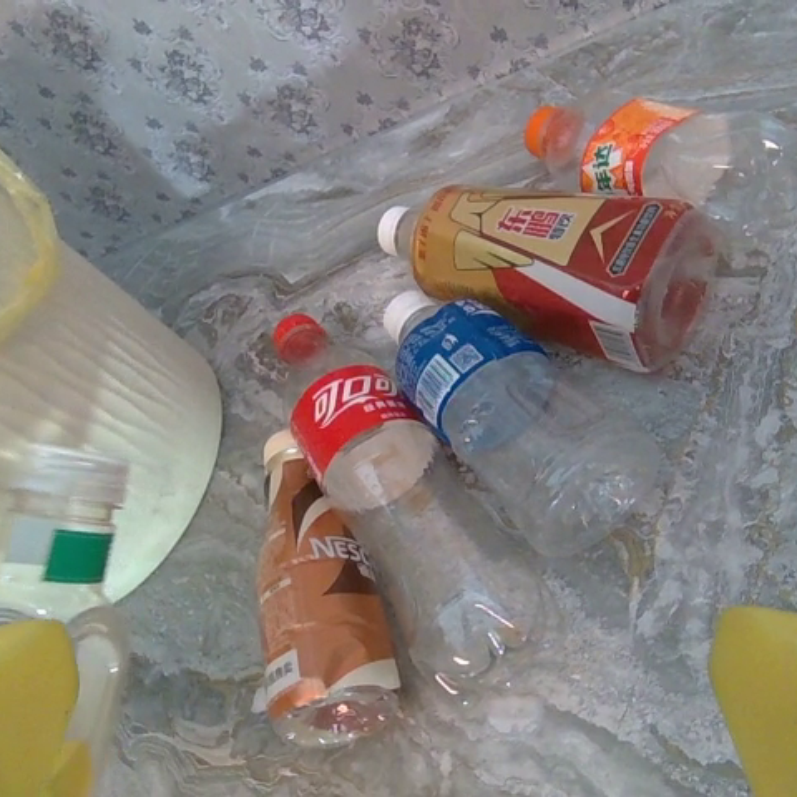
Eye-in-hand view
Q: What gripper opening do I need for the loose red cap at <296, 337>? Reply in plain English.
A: From the image, the width of the loose red cap at <296, 337> is estimated at 3.1 cm.
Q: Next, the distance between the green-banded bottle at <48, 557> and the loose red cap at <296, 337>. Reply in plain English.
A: distance from the green-banded bottle at <48, 557> to the loose red cap at <296, 337> is roughly 19.3 cm
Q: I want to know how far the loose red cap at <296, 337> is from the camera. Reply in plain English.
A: From the viewpoint of this photo, the loose red cap at <296, 337> is 38.7 cm away.
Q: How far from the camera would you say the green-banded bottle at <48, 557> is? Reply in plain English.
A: Relative to the camera, the green-banded bottle at <48, 557> sits at a depth of 23.1 cm.
